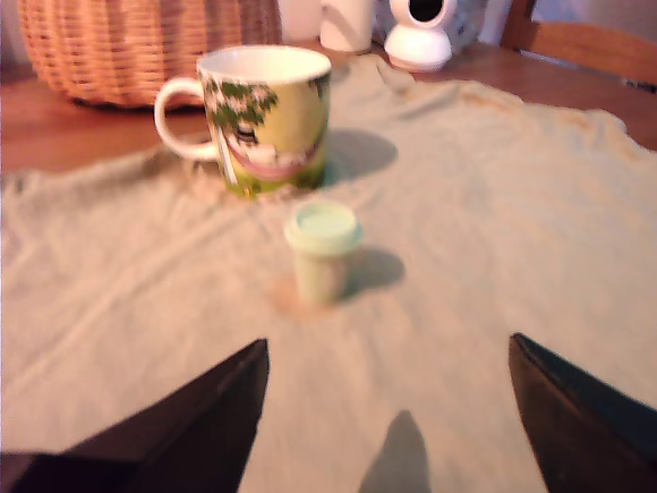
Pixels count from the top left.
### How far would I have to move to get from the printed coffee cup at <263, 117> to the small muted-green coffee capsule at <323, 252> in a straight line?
About 11.3 centimeters, straight-line.

